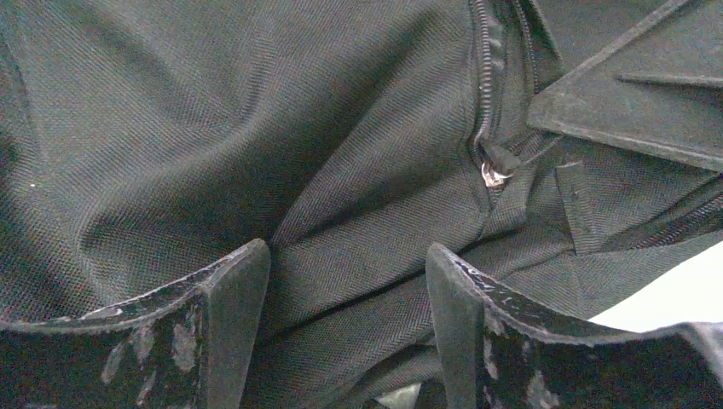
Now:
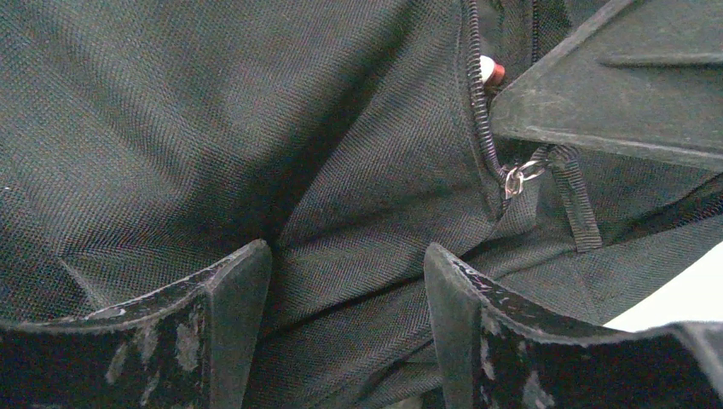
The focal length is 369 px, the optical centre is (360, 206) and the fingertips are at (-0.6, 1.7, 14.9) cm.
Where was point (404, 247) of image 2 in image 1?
[403, 246]
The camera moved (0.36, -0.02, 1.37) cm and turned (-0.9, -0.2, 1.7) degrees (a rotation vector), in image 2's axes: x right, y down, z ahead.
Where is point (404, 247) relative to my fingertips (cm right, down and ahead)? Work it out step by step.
Same point in image 1: (403, 246)
Lens distortion: small
Corrected for the turn = (403, 246) rotated by (0.9, 0.2, -1.7) degrees = (405, 239)
Parallax in y = 239 - 247 = -8 px, too small to triangulate
Depth by eye ≈ 13.8 cm
Right of the camera = (x - centre x) × depth / focal length = (404 - 360) × 13.8 / 369 = 1.6 cm
Down from the camera = (y - centre y) × depth / focal length = (247 - 206) × 13.8 / 369 = 1.5 cm
From the fingertips = (right, down, depth) - fingertips = (1.6, 1.5, 13.8) - (-0.6, 1.7, 14.9) = (2.2, -0.2, -1.1) cm
Is that point where the fingertips would close? maybe
